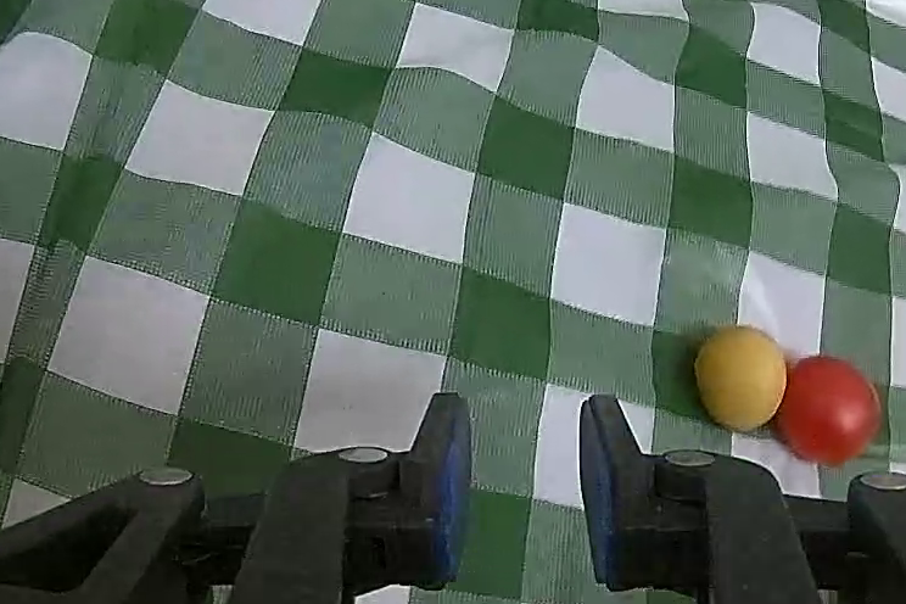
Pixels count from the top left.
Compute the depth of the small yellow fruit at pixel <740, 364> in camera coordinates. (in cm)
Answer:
~24.6 centimetres
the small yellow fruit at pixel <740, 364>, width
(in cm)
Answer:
~2.6 centimetres
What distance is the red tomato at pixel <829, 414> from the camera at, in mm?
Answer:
~249 millimetres
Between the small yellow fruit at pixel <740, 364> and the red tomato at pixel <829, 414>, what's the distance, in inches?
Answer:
~1.3 inches
